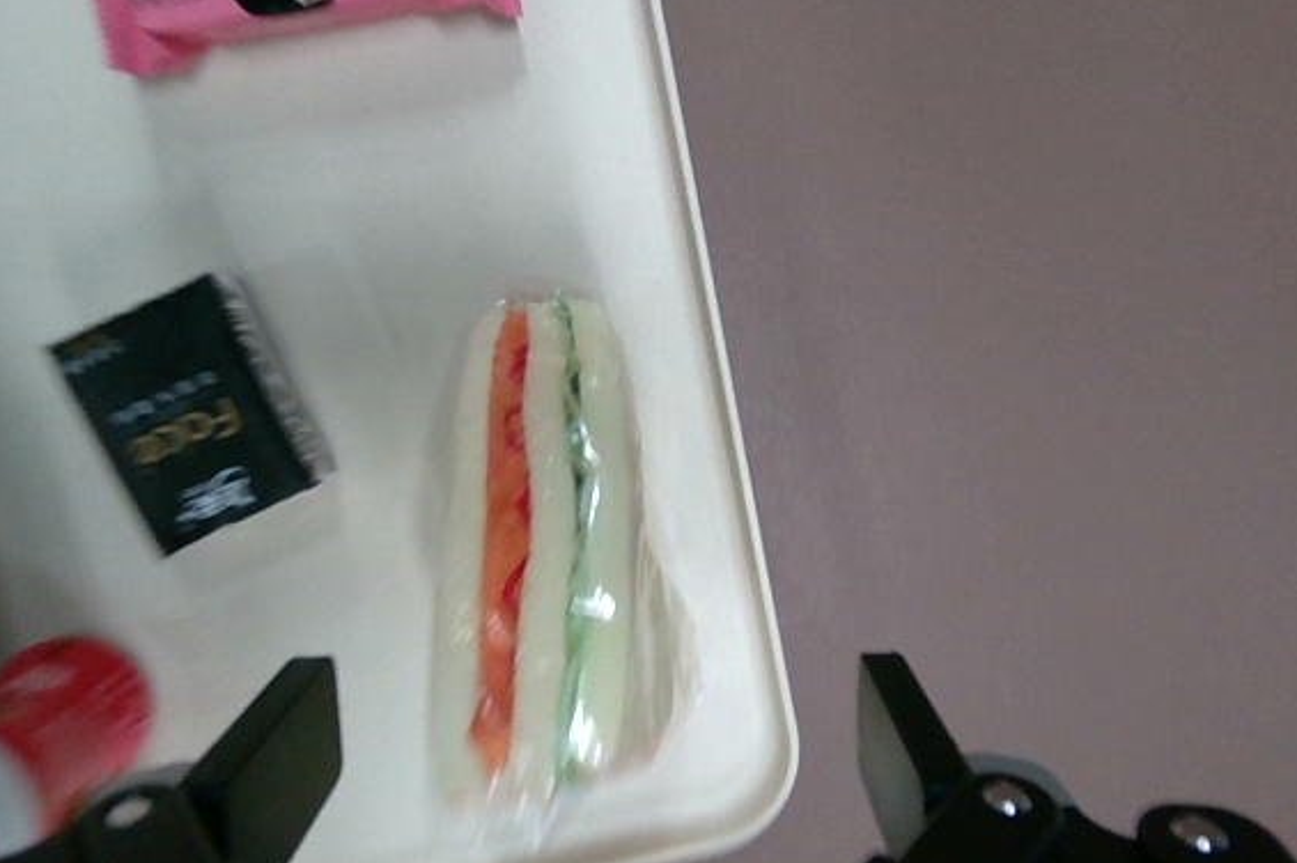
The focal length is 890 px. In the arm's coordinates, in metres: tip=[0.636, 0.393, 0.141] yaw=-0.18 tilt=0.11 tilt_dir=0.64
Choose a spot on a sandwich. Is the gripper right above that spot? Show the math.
Sandwich: at (540, 554)
Where the gripper would land: (604, 533)
Gap right in the image: about -0.018 m
Gap up in the image: about -0.003 m
Image right, in the arm's axes = (cos(yaw), sin(yaw)) = (cos(-0.18), sin(-0.18)) = (0.984, -0.179)
Image up, in the arm's axes = (-sin(yaw), cos(yaw)) = (0.179, 0.984)
Move = gap right * image right + gap up * image up = -0.018 * (0.984, -0.179) + (-0.003) * (0.179, 0.984) = (-0.018, 0.000) m
Goal = tip + move = (0.636, 0.393) + (-0.018, 0.000) = (0.618, 0.393) m
Distance to move = sqrt((-0.018)^2 + 0.000^2) = 0.018 m
Lined up (within 0.02 m)? 0.018 < 0.02, so yes
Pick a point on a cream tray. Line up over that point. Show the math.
Cream tray: at (425, 152)
Where the gripper would land: (604, 533)
Gap right in the image: about -0.056 m
Gap up in the image: about 0.116 m
Image right, in the arm's axes = (cos(yaw), sin(yaw)) = (cos(-0.18), sin(-0.18)) = (0.984, -0.179)
Image up, in the arm's axes = (-sin(yaw), cos(yaw)) = (0.179, 0.984)
Move = gap right * image right + gap up * image up = -0.056 * (0.984, -0.179) + 0.116 * (0.179, 0.984) = (-0.034, 0.124) m
Goal = tip + move = (0.636, 0.393) + (-0.034, 0.124) = (0.602, 0.517) m
Distance to move = sqrt((-0.034)^2 + 0.124^2) = 0.129 m
Lined up before the move (within 0.02 m)? 0.129 >= 0.02, so no
